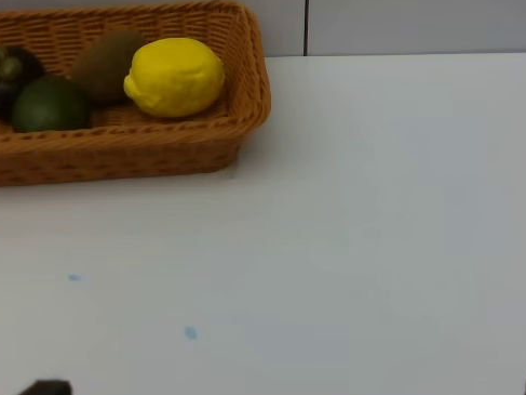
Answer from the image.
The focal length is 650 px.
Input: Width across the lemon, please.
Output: approx. 8.3 cm
